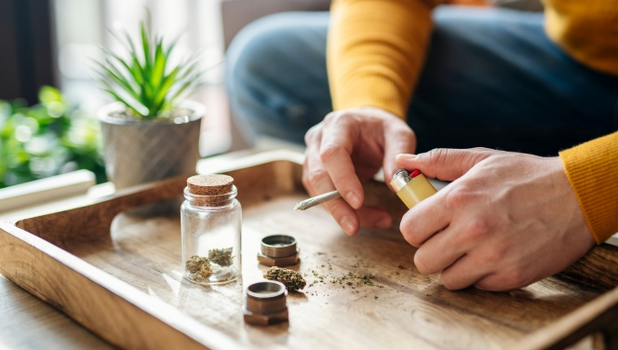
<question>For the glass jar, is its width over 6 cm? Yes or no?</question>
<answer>no</answer>
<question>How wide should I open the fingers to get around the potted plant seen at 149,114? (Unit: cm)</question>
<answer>About 8.5 cm across.</answer>
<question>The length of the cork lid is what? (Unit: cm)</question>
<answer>Around 2.8 cm long.</answer>
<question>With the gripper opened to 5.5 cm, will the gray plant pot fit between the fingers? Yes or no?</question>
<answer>no</answer>
